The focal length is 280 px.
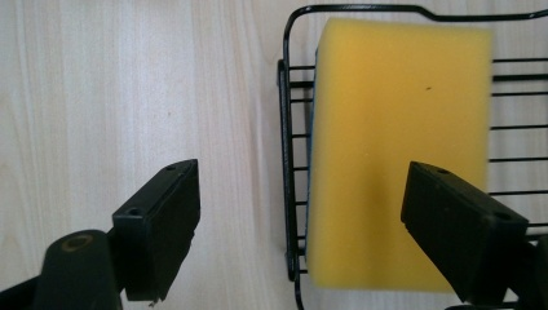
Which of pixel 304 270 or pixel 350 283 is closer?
pixel 350 283

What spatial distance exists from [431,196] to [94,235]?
8.7cm

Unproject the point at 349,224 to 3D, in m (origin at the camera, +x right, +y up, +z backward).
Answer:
(0.032, -0.029, -0.118)

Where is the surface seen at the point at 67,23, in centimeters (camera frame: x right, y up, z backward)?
(-13.0, 8.3, -17.6)

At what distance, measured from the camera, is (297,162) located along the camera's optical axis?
180 millimetres

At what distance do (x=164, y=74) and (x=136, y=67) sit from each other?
1.8 cm

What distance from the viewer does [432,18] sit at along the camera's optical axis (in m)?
0.182

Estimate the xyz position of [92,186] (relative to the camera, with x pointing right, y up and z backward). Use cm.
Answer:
(-11.4, -2.0, -17.5)

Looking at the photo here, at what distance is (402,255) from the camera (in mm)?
118

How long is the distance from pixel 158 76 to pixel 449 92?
161 mm

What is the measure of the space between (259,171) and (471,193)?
0.123 m

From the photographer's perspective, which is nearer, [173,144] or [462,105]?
[462,105]

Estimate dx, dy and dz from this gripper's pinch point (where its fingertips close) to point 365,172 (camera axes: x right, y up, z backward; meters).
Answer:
(0.030, -0.001, -0.006)

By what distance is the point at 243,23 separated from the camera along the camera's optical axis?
0.180m

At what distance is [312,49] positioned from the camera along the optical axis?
0.594ft

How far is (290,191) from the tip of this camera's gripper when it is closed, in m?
0.029

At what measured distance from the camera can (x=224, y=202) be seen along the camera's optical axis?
178 millimetres

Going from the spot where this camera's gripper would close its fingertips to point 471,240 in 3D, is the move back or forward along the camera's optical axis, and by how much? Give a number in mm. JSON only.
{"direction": "back", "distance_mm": 47}

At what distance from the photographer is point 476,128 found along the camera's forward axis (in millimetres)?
121

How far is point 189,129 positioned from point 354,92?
10.6cm

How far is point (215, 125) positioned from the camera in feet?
0.586

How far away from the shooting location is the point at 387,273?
11.8cm

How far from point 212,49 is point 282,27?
47mm

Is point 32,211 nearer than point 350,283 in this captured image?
No

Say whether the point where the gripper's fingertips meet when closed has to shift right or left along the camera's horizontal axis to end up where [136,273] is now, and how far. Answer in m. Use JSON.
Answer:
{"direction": "left", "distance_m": 0.040}
